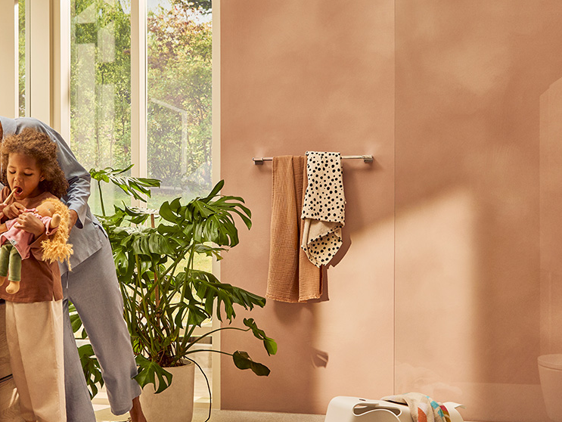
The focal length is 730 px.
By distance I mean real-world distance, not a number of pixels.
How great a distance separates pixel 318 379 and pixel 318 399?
10 centimetres

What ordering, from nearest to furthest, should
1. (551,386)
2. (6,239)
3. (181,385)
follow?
(6,239) → (551,386) → (181,385)

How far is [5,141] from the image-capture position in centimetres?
215

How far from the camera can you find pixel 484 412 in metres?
2.60

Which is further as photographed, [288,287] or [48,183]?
[288,287]

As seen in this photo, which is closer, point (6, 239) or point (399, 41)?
point (6, 239)

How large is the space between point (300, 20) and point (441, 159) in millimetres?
1178

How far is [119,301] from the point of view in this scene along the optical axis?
2.51 metres

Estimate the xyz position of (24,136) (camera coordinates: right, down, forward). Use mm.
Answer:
(-775, -225, 2159)

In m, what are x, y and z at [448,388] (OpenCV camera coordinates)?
(0.60, 0.64, 2.63)

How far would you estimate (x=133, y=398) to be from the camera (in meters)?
2.64

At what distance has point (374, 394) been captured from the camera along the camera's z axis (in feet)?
11.0

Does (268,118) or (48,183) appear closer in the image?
(48,183)

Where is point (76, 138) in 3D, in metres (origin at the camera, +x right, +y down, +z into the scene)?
(-1.08, -0.38, 3.79)

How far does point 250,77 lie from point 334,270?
3.28 feet

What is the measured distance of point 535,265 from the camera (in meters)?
2.55

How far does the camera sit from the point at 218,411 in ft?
11.3

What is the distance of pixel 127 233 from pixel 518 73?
1584 mm

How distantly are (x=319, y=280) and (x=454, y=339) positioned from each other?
2.77 ft

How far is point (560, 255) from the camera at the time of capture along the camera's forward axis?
2.53m

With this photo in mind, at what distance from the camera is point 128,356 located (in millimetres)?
2569

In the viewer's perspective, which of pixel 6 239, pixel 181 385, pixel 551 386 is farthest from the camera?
pixel 181 385

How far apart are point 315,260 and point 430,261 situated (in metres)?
0.78
